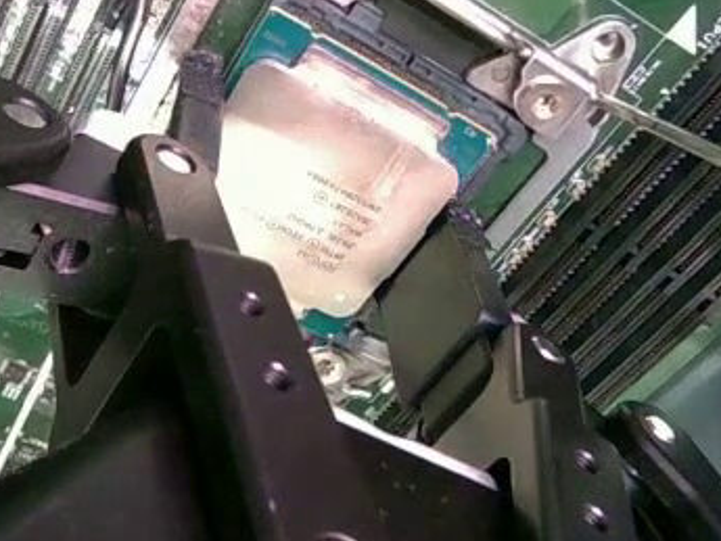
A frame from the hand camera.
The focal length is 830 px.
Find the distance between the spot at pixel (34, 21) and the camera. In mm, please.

135

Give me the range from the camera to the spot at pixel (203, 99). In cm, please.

12.9

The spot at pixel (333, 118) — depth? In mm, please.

138

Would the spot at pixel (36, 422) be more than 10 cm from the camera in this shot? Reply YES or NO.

YES.

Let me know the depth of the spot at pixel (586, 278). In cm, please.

17.2

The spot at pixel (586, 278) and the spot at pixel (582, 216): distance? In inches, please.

0.6

